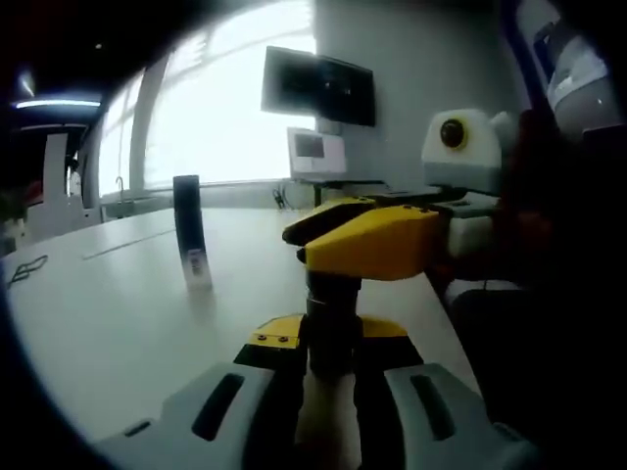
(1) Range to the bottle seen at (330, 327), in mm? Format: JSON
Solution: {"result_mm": 93}
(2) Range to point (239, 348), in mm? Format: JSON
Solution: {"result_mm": 125}
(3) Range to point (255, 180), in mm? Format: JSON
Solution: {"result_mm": 1250}
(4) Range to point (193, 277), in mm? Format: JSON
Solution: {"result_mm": 186}
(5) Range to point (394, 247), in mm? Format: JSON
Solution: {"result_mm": 77}
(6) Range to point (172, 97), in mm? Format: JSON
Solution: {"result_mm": 1235}
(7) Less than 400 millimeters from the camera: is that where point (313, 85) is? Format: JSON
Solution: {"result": false}
